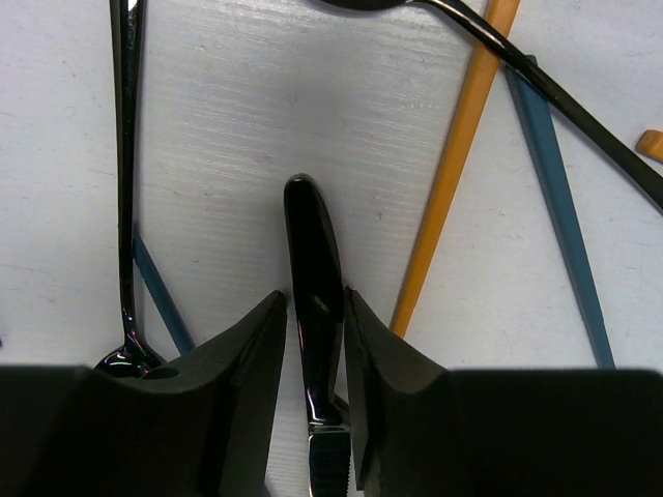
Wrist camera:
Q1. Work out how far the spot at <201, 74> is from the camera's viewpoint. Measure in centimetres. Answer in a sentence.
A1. The camera sees the spot at <201, 74> at a depth of 11.4 centimetres.

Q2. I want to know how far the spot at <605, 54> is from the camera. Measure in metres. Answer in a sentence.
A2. The camera is separated from the spot at <605, 54> by 0.114 metres.

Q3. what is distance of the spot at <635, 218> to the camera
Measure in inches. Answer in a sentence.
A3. The distance between the lens and the spot at <635, 218> is 5.5 inches.

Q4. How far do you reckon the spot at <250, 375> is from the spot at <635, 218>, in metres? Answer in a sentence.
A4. A string stretched from the spot at <250, 375> to the spot at <635, 218> would measure 0.139 metres.

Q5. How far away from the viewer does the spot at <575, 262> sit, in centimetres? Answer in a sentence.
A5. The depth of the spot at <575, 262> is 14.4 centimetres.

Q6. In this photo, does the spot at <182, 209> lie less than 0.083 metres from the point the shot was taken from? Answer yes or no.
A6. no

